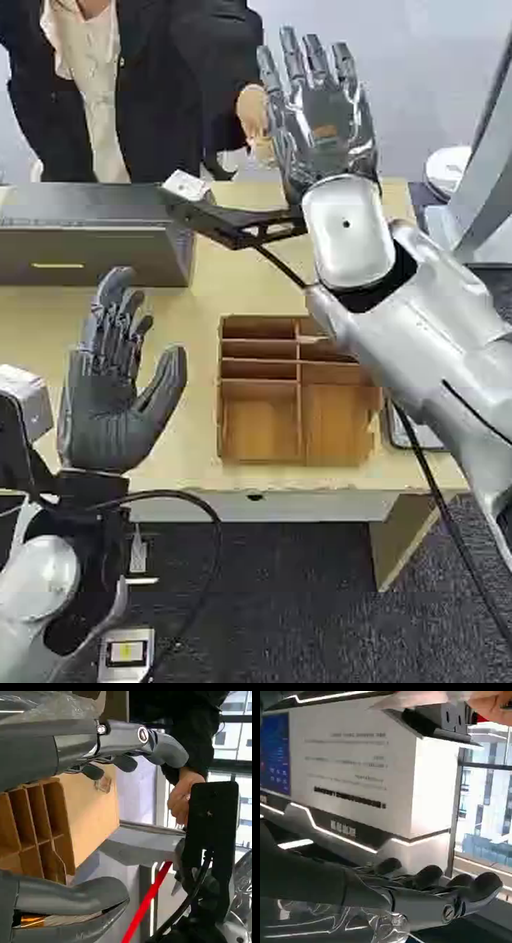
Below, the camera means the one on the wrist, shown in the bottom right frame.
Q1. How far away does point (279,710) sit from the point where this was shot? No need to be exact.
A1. 6.6 m.

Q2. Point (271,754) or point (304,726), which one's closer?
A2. Point (304,726).

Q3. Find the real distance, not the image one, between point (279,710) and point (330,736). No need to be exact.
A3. 2.5 m.

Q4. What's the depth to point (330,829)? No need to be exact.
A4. 5.1 m.

